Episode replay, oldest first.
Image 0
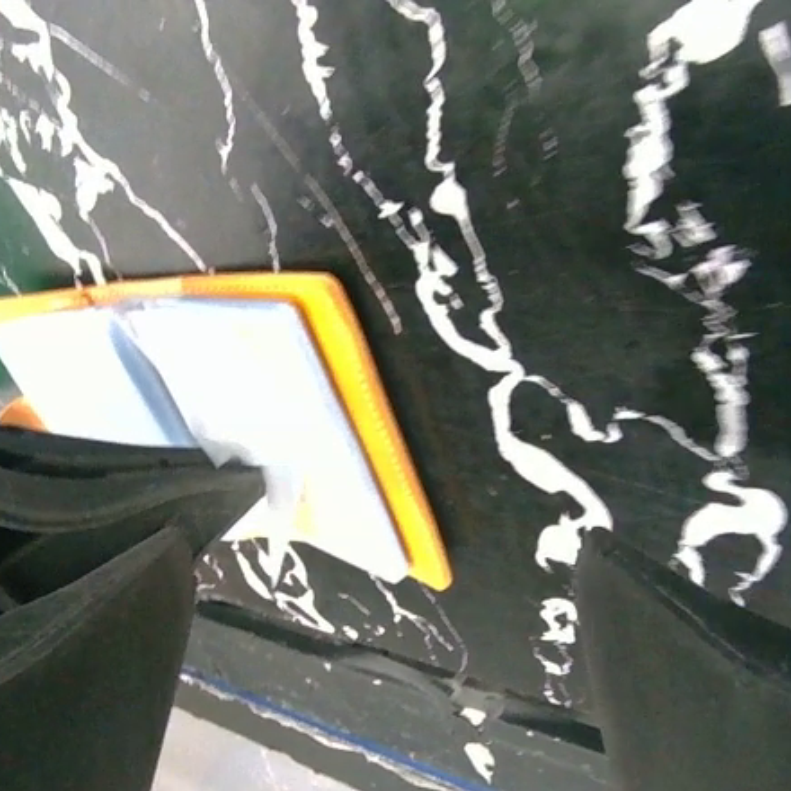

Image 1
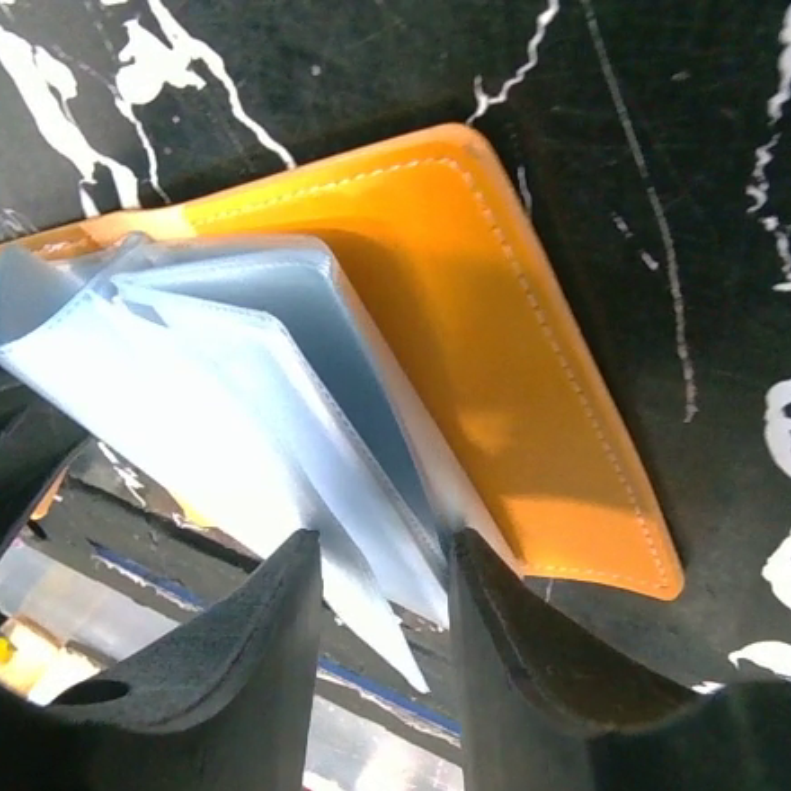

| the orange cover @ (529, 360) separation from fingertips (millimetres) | 49 |
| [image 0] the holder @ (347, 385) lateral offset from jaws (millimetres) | left 8 |
